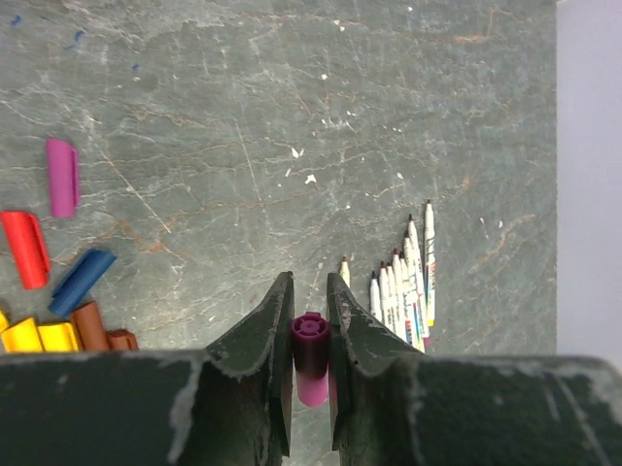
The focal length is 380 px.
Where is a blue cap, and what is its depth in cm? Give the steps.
Pixel: (95, 261)
Edge pixels: (69, 273), (89, 288)
Size in the image = √((89 - 69)² + (288 - 273)²) = 25 px
Actual size ≈ 1.4 cm
Distance = focal length × actual size / size in the image = 380 × 1.4 / 25 = 21.3 cm
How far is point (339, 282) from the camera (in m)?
0.13
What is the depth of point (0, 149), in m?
0.19
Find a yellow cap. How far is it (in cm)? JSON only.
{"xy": [59, 339], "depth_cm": 20.1}
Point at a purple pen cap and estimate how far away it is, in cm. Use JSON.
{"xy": [309, 329], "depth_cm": 11.7}
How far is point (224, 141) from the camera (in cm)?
26.9
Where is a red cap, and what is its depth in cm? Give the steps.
Pixel: (24, 235)
Edge pixels: (16, 211), (41, 286)
Size in the image = √((41 - 16)² + (286 - 211)²) = 79 px
Actual size ≈ 4.1 cm
Distance = focal length × actual size / size in the image = 380 × 4.1 / 79 = 19.7 cm
